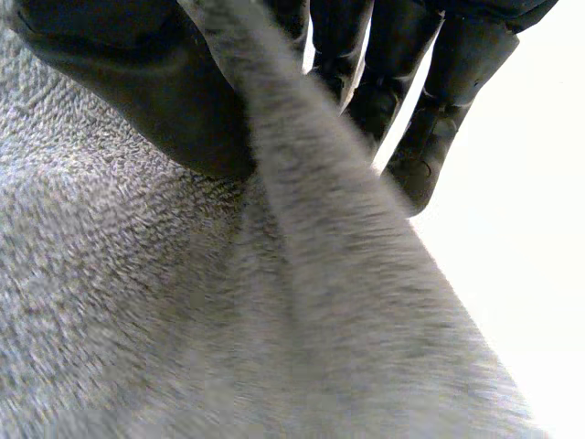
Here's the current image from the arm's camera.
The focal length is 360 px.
(1) Camera-to-surface at (537, 144) range? Tell me briefly.
Solution: 49.9 cm, roughly.
(2) Tell me the distance between the camera and the surface at (517, 338). Tell me briefly.
Solution: Depth: 37.7 cm.
(3) How far does the surface at (495, 282) sit from the surface at (537, 144)? Answer in a sentence.
Solution: I'd say 20.0 cm.
(4) Report the depth value at the surface at (495, 282). Tell me briefly.
Solution: Estimated at 49.0 cm.
